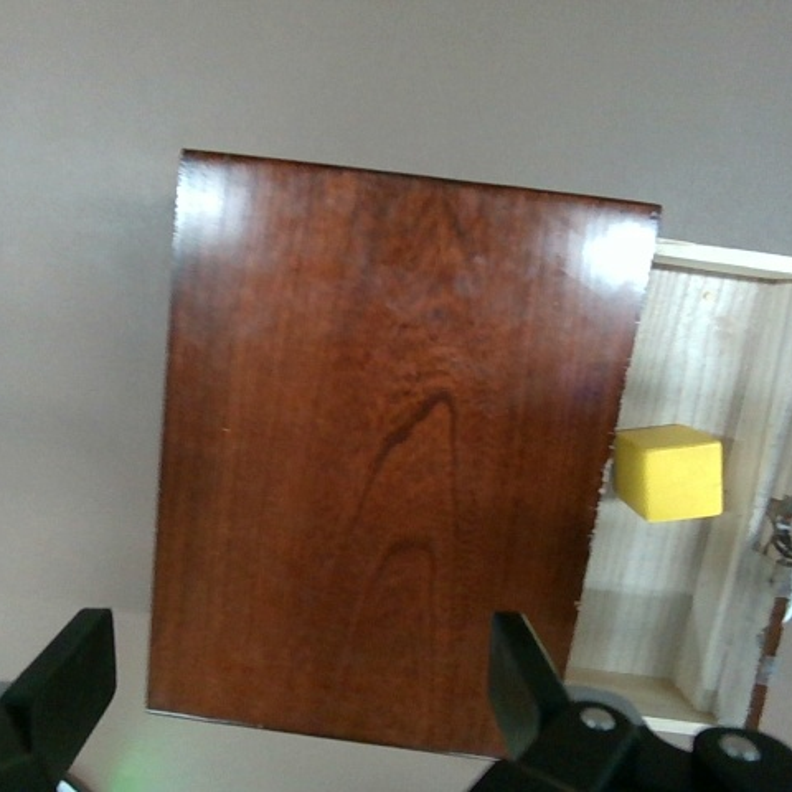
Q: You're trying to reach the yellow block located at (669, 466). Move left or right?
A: right
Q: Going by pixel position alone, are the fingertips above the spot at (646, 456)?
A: no
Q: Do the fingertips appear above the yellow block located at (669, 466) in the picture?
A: no
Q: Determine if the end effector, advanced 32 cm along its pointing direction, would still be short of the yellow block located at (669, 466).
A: no
